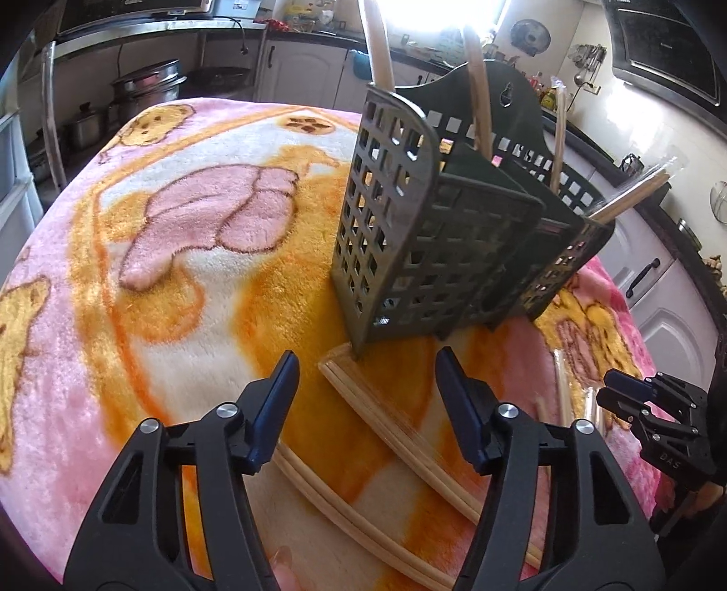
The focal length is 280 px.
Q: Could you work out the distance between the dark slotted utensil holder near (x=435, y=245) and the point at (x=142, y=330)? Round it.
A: 16 cm
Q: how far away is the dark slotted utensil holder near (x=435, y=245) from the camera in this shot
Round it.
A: 10 cm
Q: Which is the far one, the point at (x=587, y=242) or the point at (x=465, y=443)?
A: the point at (x=587, y=242)
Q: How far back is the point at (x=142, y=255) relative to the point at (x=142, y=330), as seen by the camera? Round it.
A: 3 cm
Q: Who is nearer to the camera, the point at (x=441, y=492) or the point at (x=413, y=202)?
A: the point at (x=413, y=202)
